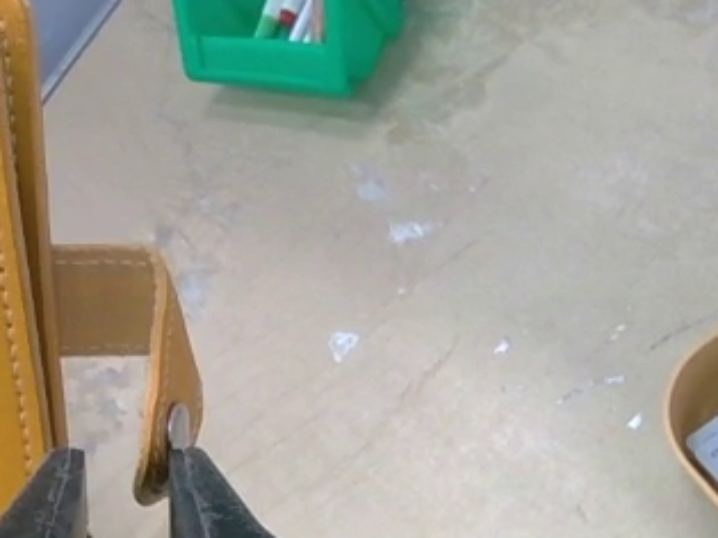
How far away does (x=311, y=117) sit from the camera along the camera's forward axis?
0.617 m

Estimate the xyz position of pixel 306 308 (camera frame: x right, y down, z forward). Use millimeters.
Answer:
(-31, 23, 561)

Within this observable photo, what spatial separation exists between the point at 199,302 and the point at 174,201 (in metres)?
0.078

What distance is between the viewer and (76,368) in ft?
2.016

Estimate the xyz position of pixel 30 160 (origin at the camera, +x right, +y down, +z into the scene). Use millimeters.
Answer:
(-46, -15, 134)

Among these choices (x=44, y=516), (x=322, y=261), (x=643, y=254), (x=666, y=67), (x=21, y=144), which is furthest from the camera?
(x=322, y=261)

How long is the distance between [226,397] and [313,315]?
0.067 metres

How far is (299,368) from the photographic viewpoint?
21.58 inches

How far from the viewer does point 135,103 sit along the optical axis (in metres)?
0.687

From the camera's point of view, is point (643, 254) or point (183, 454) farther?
point (643, 254)

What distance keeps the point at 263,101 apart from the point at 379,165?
10.2 centimetres

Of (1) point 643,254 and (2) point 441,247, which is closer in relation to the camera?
(1) point 643,254

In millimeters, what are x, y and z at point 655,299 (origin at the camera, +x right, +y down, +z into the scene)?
(130, 16, 490)

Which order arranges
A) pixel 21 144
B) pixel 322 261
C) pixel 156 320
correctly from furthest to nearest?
pixel 322 261
pixel 156 320
pixel 21 144

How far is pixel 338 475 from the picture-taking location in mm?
513

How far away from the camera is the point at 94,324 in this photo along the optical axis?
15.8 centimetres

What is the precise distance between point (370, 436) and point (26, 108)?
0.401 m

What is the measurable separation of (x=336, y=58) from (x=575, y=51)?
122 mm

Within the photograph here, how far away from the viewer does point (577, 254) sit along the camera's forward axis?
1.684 feet

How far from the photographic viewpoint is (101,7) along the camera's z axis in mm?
791

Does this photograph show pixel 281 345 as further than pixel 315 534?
Yes

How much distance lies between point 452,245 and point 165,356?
0.394m

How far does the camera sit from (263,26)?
0.644 meters
